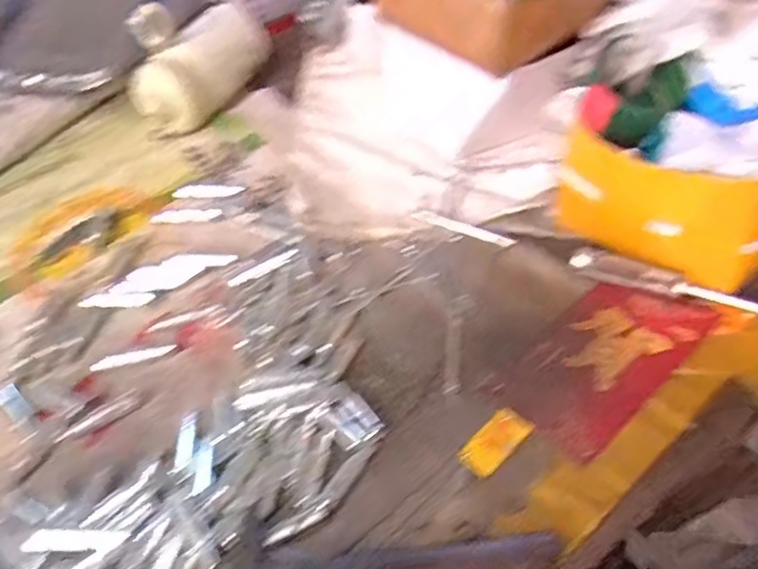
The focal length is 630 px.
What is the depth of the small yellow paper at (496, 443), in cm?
39.5
